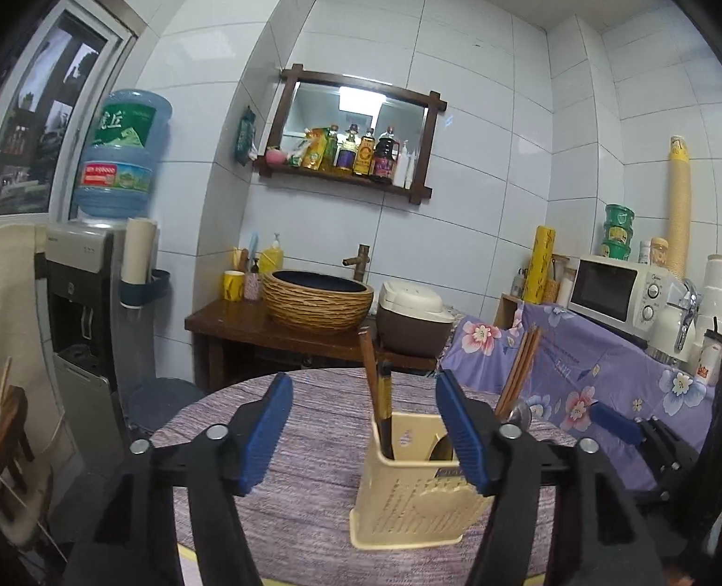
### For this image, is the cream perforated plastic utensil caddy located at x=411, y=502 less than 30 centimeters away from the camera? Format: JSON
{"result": true}

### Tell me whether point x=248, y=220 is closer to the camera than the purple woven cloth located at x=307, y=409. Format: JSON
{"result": false}

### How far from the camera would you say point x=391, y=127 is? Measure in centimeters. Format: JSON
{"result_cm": 106.6}

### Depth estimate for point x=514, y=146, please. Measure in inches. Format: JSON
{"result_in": 46.3}

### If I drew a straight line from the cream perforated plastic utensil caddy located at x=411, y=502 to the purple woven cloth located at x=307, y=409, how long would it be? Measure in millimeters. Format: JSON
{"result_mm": 305}

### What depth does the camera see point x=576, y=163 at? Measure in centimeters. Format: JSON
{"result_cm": 101.1}

